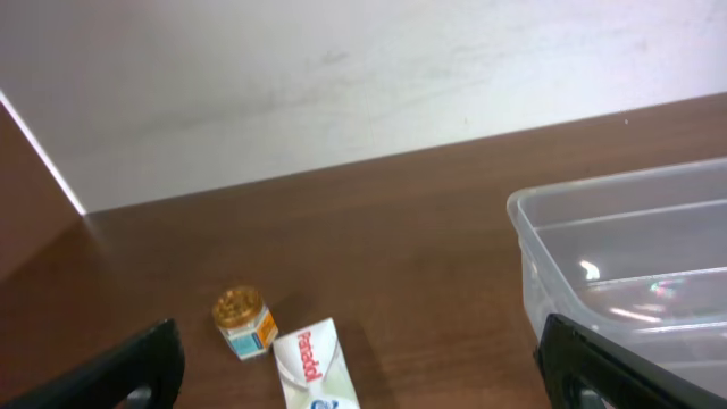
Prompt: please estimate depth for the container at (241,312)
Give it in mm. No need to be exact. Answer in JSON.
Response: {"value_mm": 291}

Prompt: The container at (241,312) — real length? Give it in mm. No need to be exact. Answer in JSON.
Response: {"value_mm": 60}

